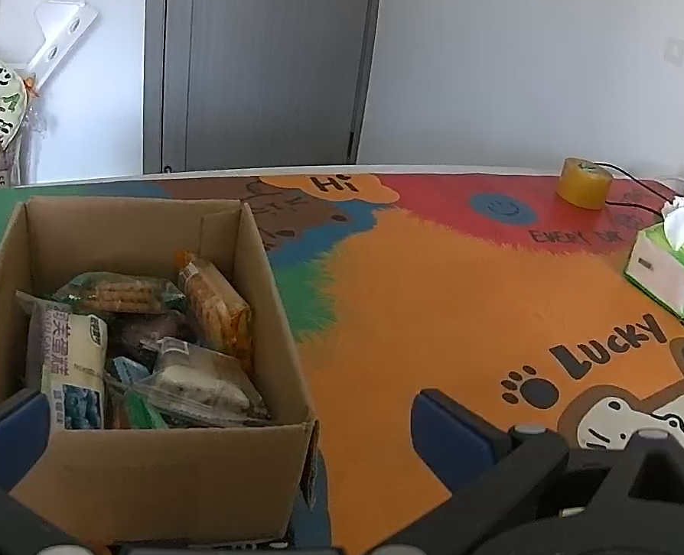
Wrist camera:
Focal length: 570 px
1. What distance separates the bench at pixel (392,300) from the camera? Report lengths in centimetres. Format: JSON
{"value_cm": 49.6}
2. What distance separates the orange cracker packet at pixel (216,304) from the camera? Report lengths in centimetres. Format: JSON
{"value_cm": 32.8}
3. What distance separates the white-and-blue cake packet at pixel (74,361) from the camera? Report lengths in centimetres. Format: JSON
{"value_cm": 27.8}
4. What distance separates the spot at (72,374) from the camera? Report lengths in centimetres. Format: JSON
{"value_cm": 27.3}
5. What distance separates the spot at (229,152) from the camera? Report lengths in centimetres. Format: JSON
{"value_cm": 213.3}
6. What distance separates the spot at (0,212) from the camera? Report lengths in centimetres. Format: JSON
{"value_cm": 50.6}
